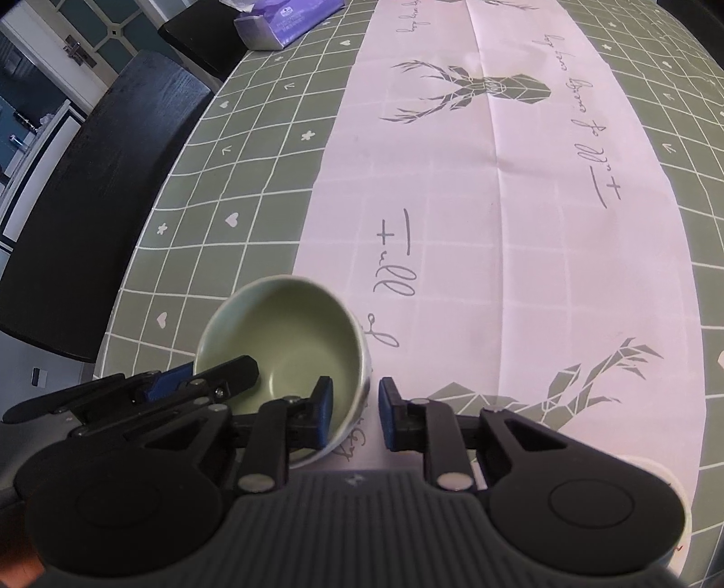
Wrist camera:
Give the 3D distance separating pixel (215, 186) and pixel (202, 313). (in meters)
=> Just about 0.135 m.
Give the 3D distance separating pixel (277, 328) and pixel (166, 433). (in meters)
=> Just about 0.109 m.
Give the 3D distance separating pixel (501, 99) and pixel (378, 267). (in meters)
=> Just about 0.195 m.
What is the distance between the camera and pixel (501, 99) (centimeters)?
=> Pixel (501, 99) sits about 24.0 cm away.
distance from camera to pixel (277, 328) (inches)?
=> About 7.0 in from the camera.
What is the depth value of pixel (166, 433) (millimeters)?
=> Looks like 72 mm.
